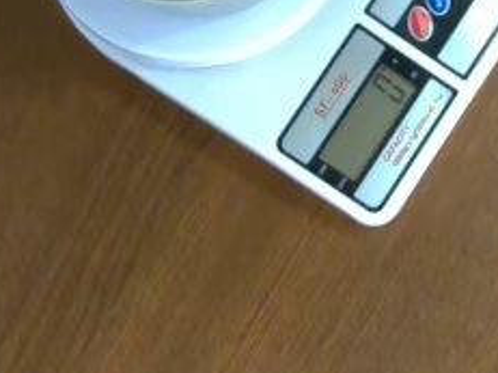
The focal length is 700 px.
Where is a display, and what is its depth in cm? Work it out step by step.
Pixel: (384, 98)
Endpoints: (336, 170), (400, 75)
Apparent size = √((400 - 336)² + (170 - 75)²) = 115 px
Actual size ≈ 5.2 cm
Depth = focal length × actual size / apparent size = 700 × 5.2 / 115 = 31.7 cm
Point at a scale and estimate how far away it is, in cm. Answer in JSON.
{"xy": [333, 76], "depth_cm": 31.5}
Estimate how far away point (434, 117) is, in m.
0.318
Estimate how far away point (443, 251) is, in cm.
32.7
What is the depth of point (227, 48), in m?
0.302
